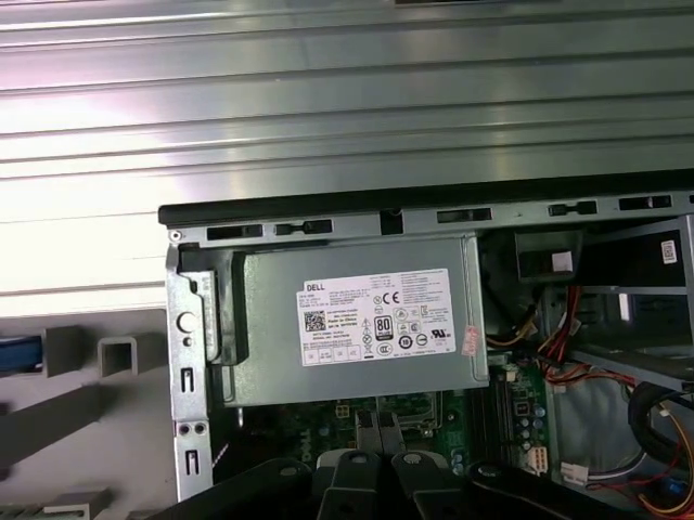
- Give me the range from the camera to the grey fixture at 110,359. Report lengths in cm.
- roughly 33.1 cm
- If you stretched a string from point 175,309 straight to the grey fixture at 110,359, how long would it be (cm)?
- roughly 17.5 cm
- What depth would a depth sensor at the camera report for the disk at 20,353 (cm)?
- roughly 30.8 cm
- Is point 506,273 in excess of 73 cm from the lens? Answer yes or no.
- no
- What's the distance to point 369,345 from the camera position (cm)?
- roughly 21.5 cm
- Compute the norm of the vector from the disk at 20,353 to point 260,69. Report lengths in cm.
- roughly 29.8 cm
